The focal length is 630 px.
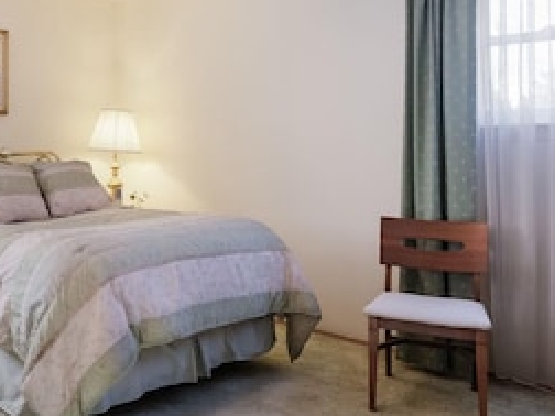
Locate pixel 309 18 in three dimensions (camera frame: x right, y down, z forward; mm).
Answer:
(192, -1275, 4308)

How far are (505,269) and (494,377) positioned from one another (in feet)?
1.86

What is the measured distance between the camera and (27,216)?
11.5 ft

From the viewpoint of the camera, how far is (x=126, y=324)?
259 centimetres

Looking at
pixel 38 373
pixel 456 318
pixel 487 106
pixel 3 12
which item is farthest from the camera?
pixel 3 12

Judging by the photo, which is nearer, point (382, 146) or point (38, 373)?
point (38, 373)

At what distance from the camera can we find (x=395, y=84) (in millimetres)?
4032

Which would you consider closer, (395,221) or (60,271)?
(60,271)

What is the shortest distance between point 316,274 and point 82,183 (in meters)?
1.67

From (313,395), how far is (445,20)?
2.08m

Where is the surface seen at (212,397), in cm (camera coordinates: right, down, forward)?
(-34, 93, 322)

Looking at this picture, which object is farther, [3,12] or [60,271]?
[3,12]

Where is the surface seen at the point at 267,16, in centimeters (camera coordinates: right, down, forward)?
(-8, -137, 450)

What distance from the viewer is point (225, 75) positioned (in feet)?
15.6

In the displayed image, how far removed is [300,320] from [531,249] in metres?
1.20

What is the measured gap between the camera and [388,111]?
4.07 meters

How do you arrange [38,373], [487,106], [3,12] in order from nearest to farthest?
1. [38,373]
2. [487,106]
3. [3,12]

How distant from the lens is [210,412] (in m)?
3.03

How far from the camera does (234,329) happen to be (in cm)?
341

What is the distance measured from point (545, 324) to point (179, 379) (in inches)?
73.0

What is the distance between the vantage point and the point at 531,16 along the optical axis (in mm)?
3524

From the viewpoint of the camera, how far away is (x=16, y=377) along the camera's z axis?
2.67 metres

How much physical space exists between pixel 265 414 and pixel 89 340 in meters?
0.96
